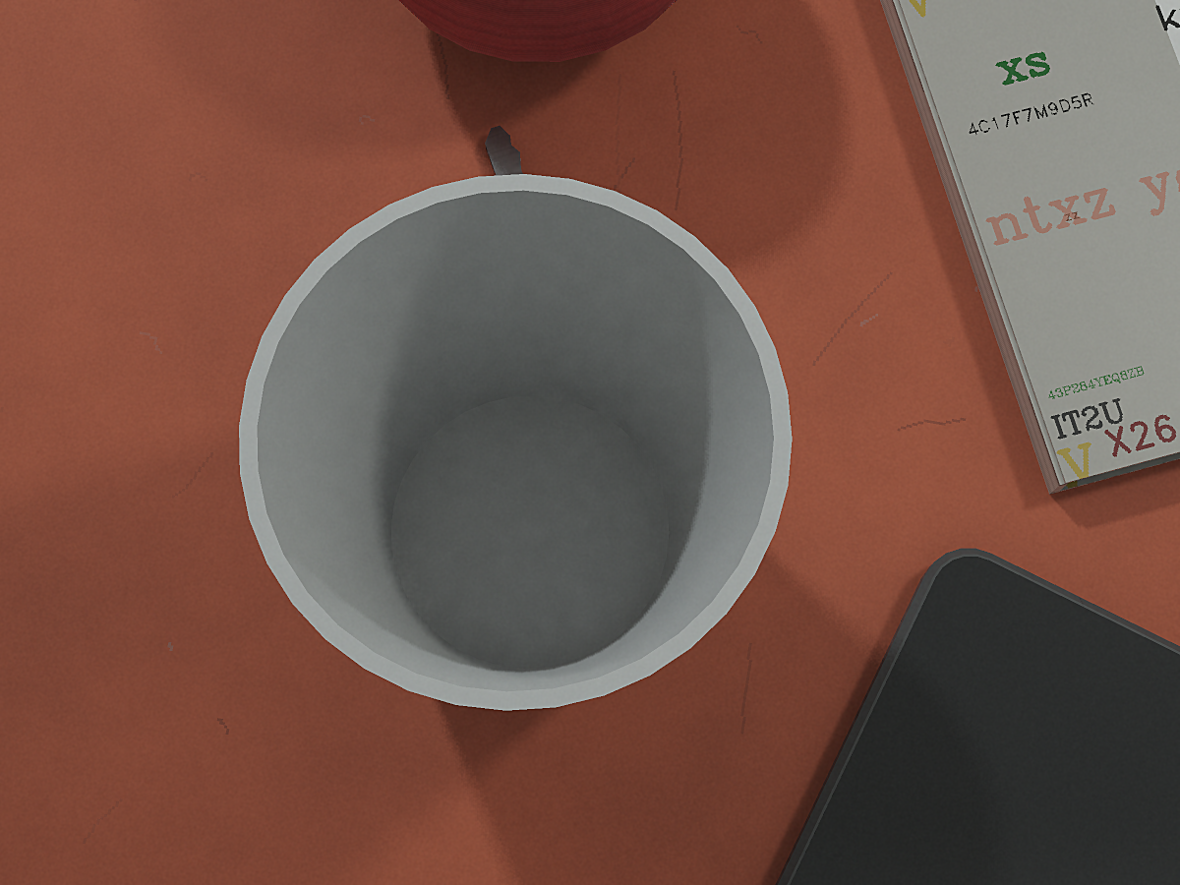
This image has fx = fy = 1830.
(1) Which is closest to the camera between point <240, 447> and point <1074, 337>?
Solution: point <240, 447>
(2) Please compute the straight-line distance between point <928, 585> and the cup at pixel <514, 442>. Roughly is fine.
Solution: 4 inches
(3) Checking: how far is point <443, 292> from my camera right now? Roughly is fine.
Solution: 13 inches
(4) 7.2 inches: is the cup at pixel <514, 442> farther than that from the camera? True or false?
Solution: true
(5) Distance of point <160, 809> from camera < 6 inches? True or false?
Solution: false
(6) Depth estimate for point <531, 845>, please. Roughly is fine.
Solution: 15 inches
